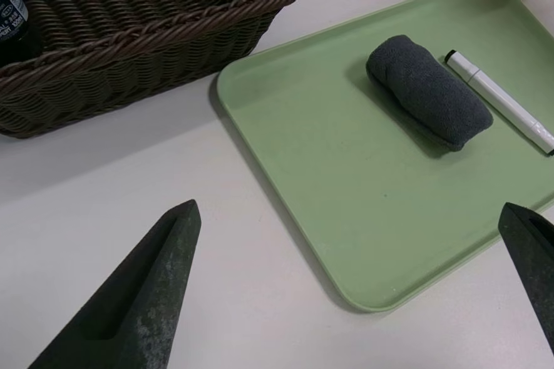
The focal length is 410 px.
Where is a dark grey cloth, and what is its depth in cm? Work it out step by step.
Location: (450, 116)
Edge pixels: (380, 46), (472, 138)
Size in pixels = sqrt((472 - 380)^2 + (138 - 46)^2) = 130 px
Physical size: about 12.0 cm
Depth = focal length * physical size / size in pixels = 410 * 12.0 / 130 = 37.8 cm
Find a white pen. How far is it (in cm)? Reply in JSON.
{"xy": [497, 97], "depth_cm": 41.2}
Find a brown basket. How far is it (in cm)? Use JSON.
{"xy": [130, 47], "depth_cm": 27.0}
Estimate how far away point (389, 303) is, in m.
0.332
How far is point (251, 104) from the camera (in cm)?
37.9
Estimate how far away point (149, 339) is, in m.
0.085
